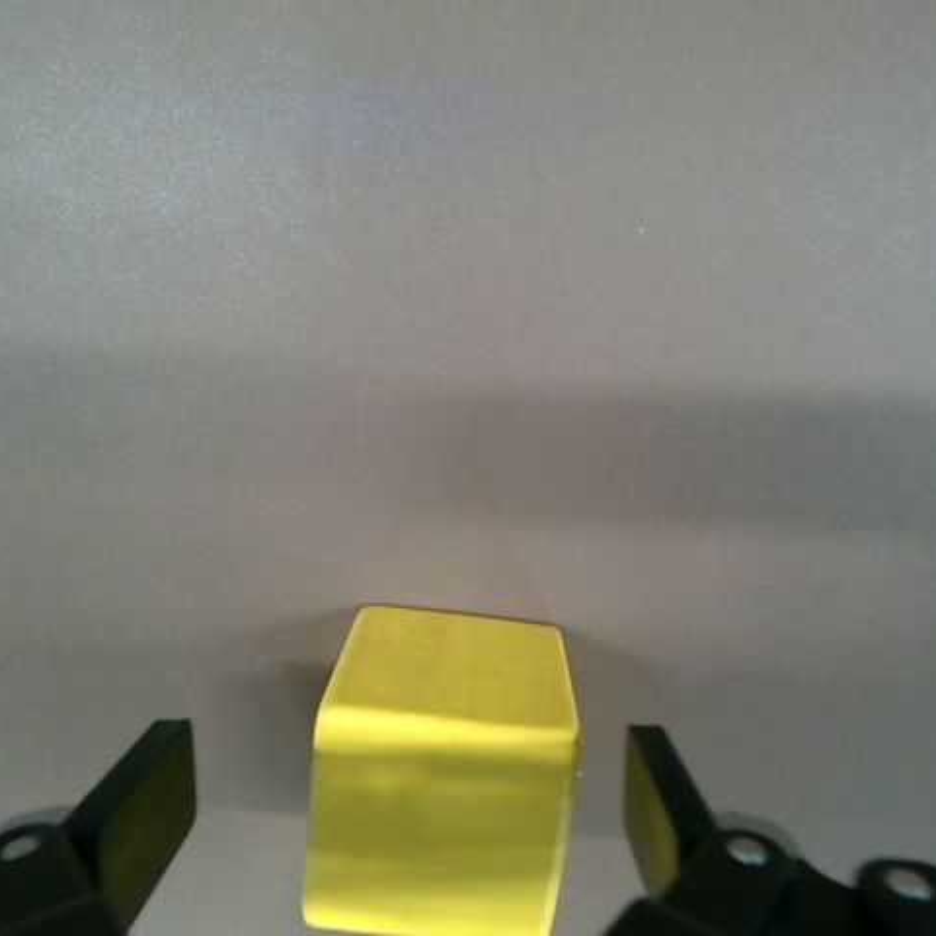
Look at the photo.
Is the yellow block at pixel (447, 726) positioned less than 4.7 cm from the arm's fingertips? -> yes
